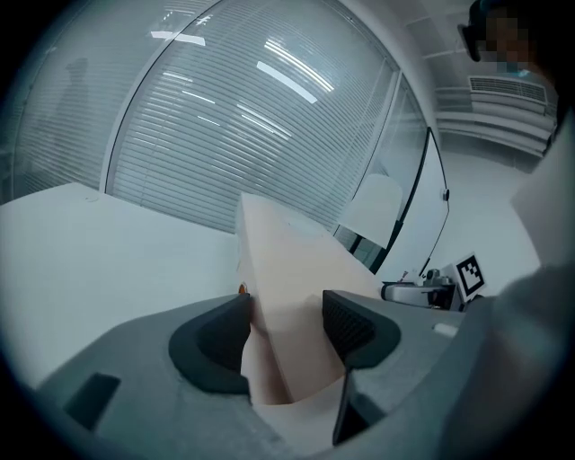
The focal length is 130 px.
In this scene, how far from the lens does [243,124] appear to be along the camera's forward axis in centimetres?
40.4

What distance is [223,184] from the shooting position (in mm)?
462

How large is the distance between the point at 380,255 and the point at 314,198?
16.16 inches

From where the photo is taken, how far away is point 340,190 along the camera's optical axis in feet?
2.197

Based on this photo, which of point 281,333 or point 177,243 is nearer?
point 281,333

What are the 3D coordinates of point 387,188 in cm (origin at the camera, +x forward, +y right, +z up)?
(29.1, 25.3, 9.9)

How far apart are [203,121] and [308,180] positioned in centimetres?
47.4

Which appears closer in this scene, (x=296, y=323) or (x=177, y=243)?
(x=296, y=323)

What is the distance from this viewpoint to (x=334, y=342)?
0.229 feet

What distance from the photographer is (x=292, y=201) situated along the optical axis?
60.1cm

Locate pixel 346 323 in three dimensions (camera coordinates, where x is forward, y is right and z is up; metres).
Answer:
(0.061, 0.032, -0.053)

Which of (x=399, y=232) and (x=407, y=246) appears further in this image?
(x=407, y=246)

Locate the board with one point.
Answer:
(279,270)

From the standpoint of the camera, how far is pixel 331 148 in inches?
22.46

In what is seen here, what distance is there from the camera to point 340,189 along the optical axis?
0.671 meters

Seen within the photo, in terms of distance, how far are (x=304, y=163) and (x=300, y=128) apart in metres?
0.148

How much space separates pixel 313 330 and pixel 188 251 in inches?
15.45

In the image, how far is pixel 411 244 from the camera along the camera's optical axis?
2.121 feet
